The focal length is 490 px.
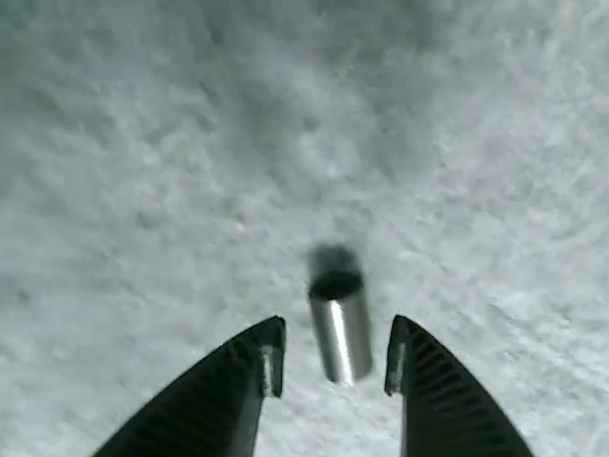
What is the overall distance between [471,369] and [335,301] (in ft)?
0.211

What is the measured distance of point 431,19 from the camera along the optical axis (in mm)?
134

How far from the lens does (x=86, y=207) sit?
0.561ft

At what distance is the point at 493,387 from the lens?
0.184 m

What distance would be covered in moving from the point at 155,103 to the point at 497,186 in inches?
4.24

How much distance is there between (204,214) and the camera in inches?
6.58

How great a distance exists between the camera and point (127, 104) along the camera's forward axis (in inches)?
6.08

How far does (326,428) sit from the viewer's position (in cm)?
20.2

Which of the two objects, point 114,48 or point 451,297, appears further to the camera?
point 451,297

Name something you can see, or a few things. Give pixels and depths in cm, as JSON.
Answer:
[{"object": "dark metal sleeve", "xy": [340, 322], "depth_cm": 16.1}]

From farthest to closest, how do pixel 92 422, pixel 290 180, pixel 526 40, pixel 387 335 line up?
1. pixel 92 422
2. pixel 387 335
3. pixel 290 180
4. pixel 526 40

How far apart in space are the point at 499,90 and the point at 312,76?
0.054 metres

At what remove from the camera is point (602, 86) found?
13.6 cm

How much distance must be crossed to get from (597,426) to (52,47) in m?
0.230

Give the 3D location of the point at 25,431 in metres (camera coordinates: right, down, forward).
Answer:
(-0.124, 0.090, 0.223)

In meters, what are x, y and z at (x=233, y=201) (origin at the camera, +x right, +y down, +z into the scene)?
(-0.023, -0.009, 0.164)

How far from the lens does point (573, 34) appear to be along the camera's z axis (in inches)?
5.19

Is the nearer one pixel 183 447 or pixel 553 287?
pixel 183 447
